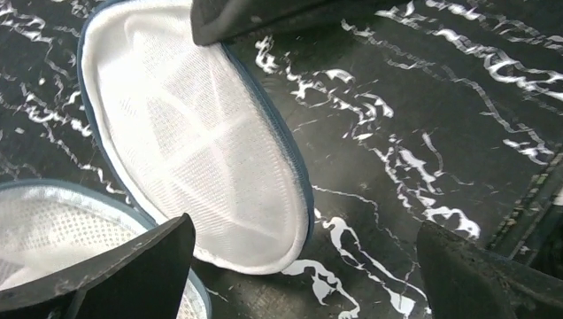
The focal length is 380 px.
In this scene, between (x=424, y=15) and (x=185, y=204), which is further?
(x=424, y=15)

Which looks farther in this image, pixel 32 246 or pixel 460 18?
pixel 460 18

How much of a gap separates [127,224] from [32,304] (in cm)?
20.6

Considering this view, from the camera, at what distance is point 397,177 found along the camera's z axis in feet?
1.04

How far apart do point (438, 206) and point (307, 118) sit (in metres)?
0.14

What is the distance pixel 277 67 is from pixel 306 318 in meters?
0.23

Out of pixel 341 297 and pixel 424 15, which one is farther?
pixel 424 15

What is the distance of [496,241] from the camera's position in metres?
0.28

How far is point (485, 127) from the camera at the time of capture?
32.2 centimetres

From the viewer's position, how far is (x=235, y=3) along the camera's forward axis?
0.387 ft

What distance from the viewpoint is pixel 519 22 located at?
1.180 ft

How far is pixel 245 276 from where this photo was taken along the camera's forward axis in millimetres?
304

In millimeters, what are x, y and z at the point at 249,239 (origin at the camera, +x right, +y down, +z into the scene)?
(-17, 44, 210)

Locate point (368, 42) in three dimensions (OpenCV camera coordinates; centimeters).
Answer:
(8.7, -11.4, 37.8)

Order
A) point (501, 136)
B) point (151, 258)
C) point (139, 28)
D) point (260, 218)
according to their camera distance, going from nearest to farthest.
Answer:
point (151, 258) → point (139, 28) → point (260, 218) → point (501, 136)

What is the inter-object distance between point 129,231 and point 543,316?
0.25m

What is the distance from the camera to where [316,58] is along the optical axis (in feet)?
1.25

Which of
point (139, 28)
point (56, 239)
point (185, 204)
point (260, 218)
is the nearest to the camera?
point (139, 28)

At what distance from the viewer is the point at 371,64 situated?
367 millimetres

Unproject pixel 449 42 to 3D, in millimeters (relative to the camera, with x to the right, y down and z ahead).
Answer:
(162, -113, 364)

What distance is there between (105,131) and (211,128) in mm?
93

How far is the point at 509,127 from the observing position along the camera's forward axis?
0.32m

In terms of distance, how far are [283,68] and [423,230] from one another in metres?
0.28
